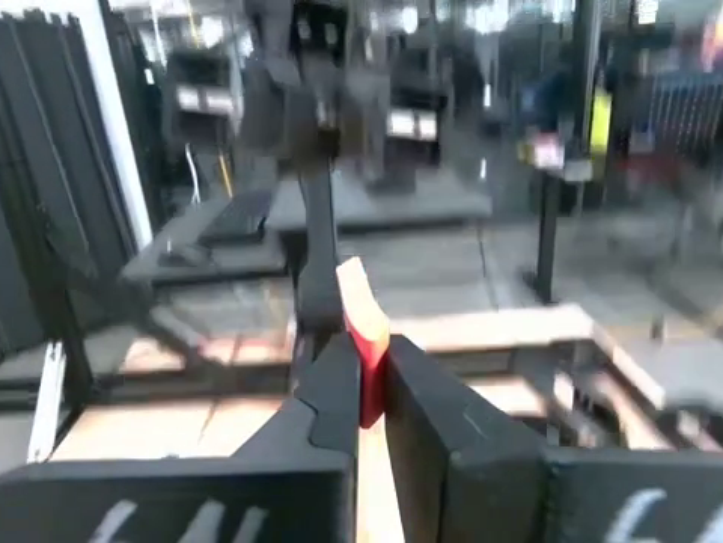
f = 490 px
### Compared with the point at column 110, row 263, is the point at column 268, row 196 farther from the camera? True or false?
False.

### I'd like the distance from the camera to the point at column 678, row 418. Roughly is fine.
0.6 metres.

### How much distance separates the camera from the point at column 622, row 113? Roughly is fine.
2.1 metres.

### Is the camera more than 0.44 metres away from the point at column 231, row 50? True or false?
False.

### How much distance separates the camera from the point at column 705, row 346? Roughly is fine.
2.2 metres.

### I need to know: is the point at column 624, row 76 over 4 metres from the camera? True or false?
False.

